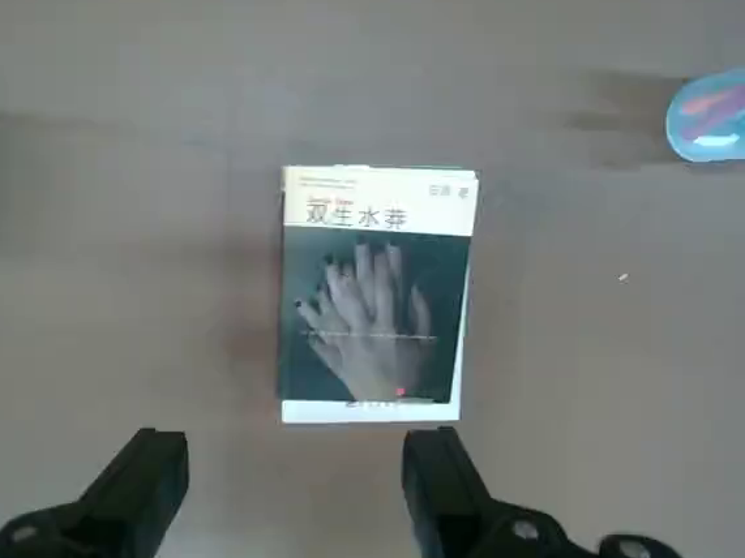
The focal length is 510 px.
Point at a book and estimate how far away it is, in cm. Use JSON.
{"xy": [377, 237], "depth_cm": 43.9}
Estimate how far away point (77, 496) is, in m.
0.518
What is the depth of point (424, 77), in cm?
47.0
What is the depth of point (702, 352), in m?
0.556
